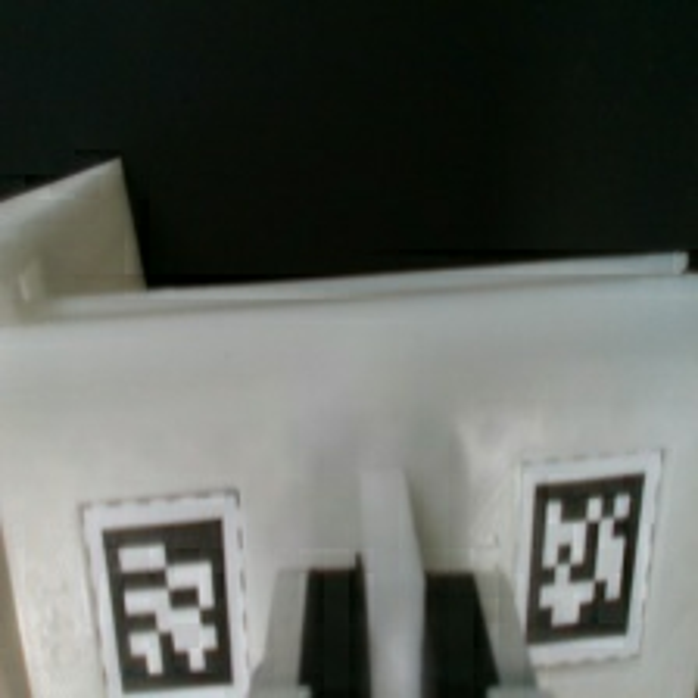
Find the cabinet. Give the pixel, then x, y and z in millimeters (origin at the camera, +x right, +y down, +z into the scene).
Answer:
[344,375], at (-2, 4, 105)

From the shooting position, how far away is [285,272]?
13.6 centimetres

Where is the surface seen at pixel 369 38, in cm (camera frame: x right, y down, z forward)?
(0.4, -4.4, 12.7)

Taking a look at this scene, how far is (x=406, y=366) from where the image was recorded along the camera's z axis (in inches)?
4.17

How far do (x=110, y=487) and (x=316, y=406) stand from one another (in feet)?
0.15

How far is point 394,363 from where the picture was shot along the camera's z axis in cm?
10.6

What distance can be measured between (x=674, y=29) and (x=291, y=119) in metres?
0.10

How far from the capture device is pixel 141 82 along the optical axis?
0.406 ft

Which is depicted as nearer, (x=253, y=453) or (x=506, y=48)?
(x=253, y=453)

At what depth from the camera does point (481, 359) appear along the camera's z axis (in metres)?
0.11

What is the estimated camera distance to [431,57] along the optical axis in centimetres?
13.0

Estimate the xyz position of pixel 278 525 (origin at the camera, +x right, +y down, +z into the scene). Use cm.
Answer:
(-1.7, 2.3, 11.1)

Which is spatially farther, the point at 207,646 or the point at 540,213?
the point at 540,213

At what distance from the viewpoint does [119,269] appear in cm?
12.6

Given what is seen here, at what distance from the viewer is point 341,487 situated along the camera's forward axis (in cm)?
11.1

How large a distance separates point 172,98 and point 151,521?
0.06 meters
